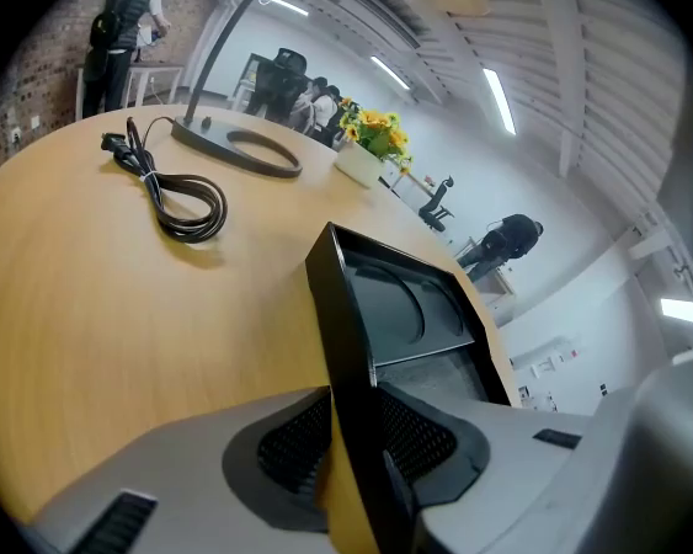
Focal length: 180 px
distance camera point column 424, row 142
3488 mm, roughly.

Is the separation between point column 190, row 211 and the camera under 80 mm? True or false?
False

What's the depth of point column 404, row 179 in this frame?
I'd estimate 3744 mm.

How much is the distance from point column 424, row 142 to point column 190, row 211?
About 4854 mm.

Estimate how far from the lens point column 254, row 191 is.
About 192 mm.

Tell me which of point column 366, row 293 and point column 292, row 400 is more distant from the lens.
The farther one is point column 366, row 293.

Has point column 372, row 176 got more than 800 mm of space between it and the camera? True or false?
False

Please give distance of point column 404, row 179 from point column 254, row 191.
About 4326 mm, straight-line.

